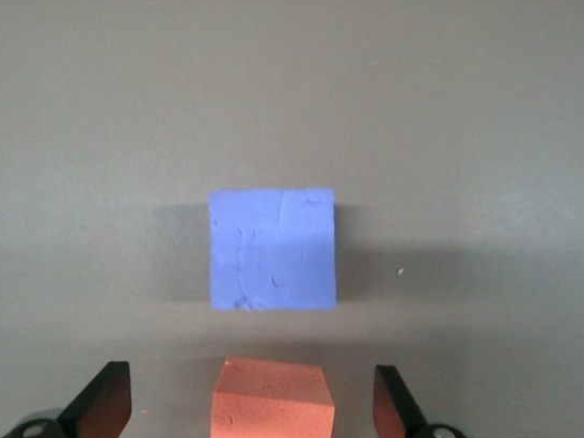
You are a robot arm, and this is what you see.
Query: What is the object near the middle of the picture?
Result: It is a blue block with a slightly creased surface.
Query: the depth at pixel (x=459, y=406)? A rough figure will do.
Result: 0.26 m from the camera.
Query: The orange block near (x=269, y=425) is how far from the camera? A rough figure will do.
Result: 0.19 m or so.
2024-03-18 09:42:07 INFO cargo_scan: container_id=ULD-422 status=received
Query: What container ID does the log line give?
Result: The container ID is ULD-422.
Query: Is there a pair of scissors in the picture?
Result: No, there are no scissors in the picture.
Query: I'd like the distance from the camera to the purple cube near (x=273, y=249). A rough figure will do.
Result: About 0.20 m from the camera.
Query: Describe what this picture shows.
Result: A blue block and an orange block sit on a plain grey surface, with two dark gripper fingers at the bottom corners of the view.
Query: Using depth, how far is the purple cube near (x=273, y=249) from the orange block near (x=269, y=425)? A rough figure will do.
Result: It comes to 0.08 m.
